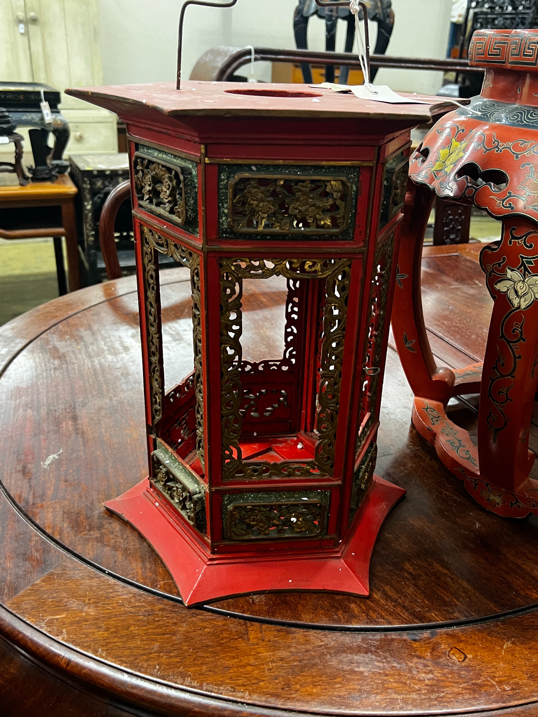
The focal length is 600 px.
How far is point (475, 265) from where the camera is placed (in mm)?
1647

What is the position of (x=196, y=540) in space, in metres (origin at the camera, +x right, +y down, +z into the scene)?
(-0.08, 0.21, 0.69)

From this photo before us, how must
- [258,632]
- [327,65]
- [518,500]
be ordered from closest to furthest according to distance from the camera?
1. [258,632]
2. [518,500]
3. [327,65]

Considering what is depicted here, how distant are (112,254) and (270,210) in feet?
3.38

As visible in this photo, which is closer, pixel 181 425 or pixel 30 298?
pixel 181 425

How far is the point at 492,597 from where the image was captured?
651 millimetres

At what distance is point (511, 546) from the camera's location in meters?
0.74

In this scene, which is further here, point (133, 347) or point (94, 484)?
point (133, 347)

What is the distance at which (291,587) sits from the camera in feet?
2.12

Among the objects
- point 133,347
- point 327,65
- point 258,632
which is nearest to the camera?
point 258,632

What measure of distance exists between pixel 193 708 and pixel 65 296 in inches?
42.3

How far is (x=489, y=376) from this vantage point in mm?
729

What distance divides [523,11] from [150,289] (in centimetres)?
327

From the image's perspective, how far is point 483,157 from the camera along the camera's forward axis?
669 millimetres

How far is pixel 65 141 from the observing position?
2.86 metres

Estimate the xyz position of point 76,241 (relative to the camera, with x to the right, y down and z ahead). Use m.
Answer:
(-0.88, -0.54, 2.73)

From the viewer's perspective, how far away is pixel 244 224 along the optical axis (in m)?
0.53

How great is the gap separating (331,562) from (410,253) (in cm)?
49

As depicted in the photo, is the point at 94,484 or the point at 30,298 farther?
the point at 30,298

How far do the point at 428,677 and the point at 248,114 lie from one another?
0.51m

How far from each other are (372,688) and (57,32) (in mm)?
3811

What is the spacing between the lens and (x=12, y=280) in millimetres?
3438

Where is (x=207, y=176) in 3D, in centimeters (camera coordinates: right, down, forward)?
(-5, -16, 51)
